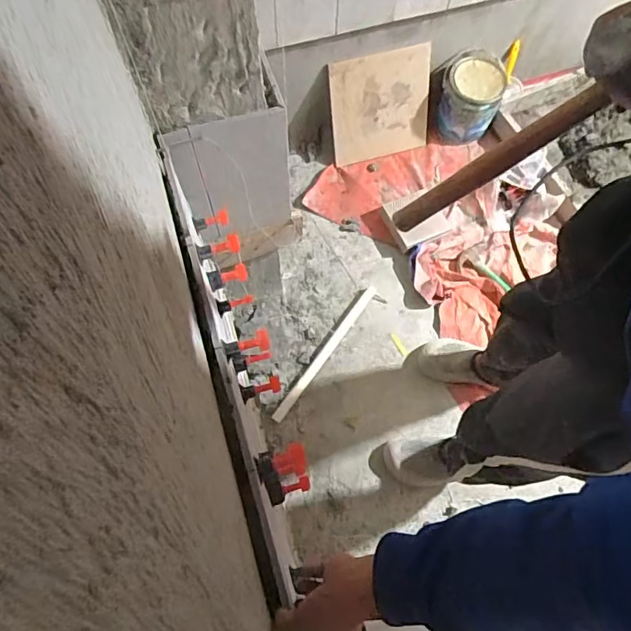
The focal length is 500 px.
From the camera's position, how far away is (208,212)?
0.885 metres

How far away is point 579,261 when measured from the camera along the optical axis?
0.586 meters

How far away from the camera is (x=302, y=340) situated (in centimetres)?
136.2

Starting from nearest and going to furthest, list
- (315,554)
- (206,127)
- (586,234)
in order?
(586,234) < (206,127) < (315,554)

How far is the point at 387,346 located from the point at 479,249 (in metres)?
0.412

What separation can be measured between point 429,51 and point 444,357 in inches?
33.88

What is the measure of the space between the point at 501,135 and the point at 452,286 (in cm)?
60.7

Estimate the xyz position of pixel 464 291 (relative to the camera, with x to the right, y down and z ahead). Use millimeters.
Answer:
(418, -67, 1400)

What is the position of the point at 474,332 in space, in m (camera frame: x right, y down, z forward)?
(0.437, 0.046, 1.371)

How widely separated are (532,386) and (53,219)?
2.012 ft

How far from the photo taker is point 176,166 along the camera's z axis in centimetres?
76.1

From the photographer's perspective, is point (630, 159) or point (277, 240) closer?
point (277, 240)

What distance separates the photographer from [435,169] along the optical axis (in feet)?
5.220

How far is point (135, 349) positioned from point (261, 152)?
24.26 inches

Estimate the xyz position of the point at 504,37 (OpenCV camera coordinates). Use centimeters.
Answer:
(55.4, -81.5, 145.8)

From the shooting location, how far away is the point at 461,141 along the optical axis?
1602 mm

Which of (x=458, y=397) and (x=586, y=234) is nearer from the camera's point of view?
(x=586, y=234)

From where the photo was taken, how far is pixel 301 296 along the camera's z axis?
1424 millimetres

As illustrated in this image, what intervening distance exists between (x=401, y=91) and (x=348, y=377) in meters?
0.851

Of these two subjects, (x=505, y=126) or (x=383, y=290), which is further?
(x=505, y=126)

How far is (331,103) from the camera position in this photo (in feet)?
4.674

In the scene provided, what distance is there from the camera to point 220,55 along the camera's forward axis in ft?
2.152

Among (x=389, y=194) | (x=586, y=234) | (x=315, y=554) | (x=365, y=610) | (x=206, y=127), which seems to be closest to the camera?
(x=365, y=610)
